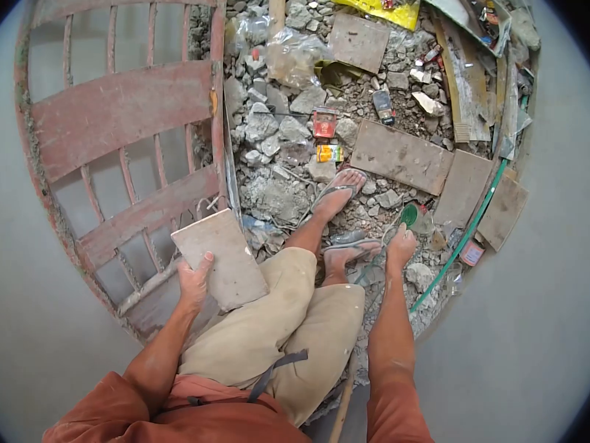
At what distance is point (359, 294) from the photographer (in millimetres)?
589

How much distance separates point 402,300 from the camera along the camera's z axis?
43.4 centimetres

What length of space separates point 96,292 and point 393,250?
848mm

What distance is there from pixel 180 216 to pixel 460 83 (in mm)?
1086

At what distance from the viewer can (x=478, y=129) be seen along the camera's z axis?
55.8 centimetres

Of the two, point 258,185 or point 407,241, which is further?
point 258,185

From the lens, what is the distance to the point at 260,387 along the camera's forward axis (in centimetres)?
34.8

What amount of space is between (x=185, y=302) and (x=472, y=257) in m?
0.999

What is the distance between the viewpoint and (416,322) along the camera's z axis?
3.449 feet

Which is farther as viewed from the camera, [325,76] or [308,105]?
[308,105]

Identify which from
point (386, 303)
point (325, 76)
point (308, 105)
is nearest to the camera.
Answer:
point (386, 303)

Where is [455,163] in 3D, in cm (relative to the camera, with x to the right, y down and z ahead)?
(55.8, -20.4, 62.4)

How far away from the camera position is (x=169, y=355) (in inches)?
12.26

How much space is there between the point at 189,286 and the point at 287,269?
0.788ft

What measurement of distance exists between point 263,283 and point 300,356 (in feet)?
0.612

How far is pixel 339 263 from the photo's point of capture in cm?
85.4

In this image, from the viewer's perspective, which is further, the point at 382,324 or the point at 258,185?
the point at 258,185

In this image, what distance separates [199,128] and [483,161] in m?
1.068

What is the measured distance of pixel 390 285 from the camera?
479 millimetres

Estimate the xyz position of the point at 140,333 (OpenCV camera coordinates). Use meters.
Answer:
(-0.602, 0.439, 0.661)

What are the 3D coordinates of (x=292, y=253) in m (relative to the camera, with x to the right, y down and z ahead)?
(-0.006, 0.083, 0.578)

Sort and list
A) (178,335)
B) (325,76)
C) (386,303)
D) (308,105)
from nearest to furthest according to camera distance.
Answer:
(178,335), (386,303), (325,76), (308,105)

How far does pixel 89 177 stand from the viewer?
37.4cm
